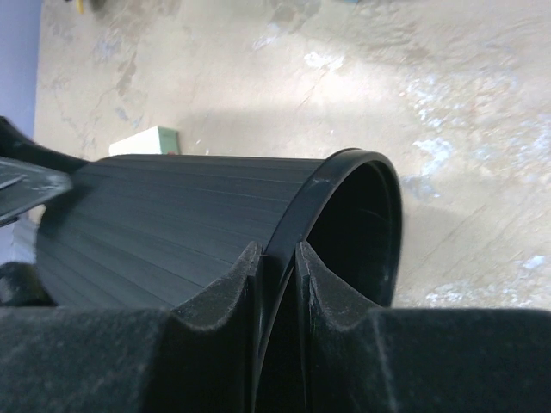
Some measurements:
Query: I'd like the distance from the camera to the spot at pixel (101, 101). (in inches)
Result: 22.3
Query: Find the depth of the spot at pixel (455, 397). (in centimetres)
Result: 2.9
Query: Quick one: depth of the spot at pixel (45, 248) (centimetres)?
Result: 27.2
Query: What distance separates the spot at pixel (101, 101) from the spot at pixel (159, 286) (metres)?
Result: 0.510
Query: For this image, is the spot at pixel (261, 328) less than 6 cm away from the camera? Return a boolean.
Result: False
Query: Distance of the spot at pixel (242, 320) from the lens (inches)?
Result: 3.0
